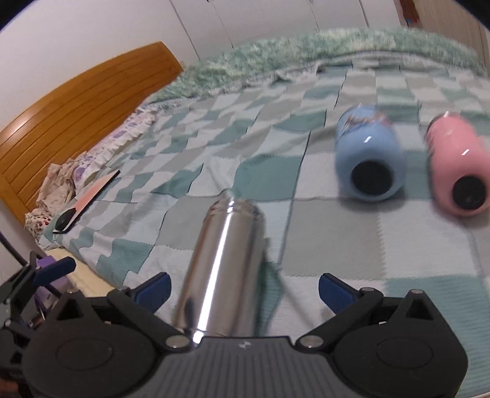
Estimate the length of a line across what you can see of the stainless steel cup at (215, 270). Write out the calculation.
Actual span: about 5.8 cm
Endpoints: (190, 264), (257, 280)
Apparent span = sqrt((257 - 190)^2 + (280 - 264)^2) = 69 px
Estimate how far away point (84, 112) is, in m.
1.071
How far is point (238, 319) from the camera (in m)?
0.155
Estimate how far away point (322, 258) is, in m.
0.206
